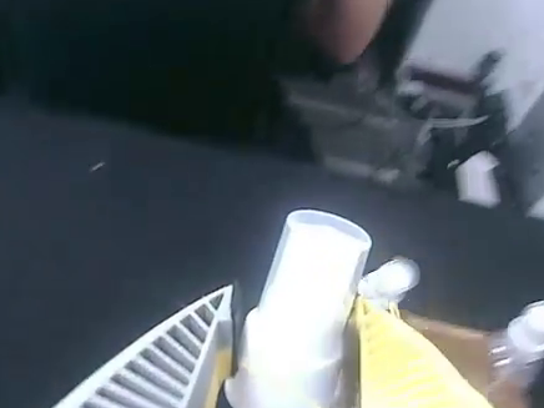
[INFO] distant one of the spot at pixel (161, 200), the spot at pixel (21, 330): the spot at pixel (161, 200)
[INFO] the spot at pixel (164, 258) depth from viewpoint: 460 mm
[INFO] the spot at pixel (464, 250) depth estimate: 528 mm
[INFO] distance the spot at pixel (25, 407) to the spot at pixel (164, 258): 142 mm
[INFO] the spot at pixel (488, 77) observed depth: 1901 mm
